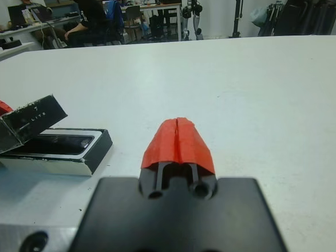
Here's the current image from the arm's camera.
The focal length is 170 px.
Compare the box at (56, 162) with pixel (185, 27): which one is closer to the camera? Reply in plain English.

The box at (56, 162), by the look of it.

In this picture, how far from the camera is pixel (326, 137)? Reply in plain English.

Maybe 177 millimeters.

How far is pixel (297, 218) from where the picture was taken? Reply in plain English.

Approximately 110 millimeters.

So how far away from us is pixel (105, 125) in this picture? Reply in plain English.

I'd estimate 238 millimeters.

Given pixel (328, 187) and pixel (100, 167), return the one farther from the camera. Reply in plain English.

The more distant is pixel (100, 167).

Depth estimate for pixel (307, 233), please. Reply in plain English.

101 millimeters, roughly.

